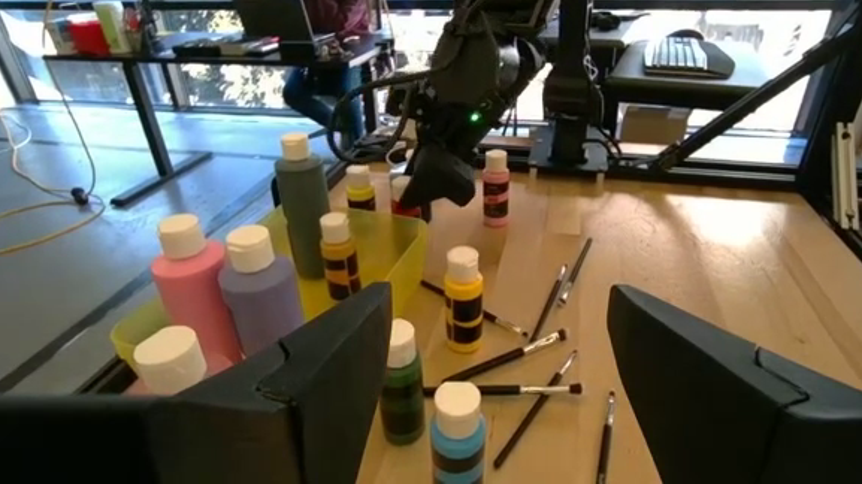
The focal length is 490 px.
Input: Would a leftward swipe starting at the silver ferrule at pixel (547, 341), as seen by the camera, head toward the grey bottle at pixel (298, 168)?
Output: Yes.
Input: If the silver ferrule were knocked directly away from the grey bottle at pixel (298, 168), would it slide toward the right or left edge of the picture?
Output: Right.
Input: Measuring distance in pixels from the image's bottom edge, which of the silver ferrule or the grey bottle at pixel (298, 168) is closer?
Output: The silver ferrule.
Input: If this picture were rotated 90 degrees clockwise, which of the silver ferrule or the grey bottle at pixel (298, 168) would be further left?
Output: The silver ferrule.
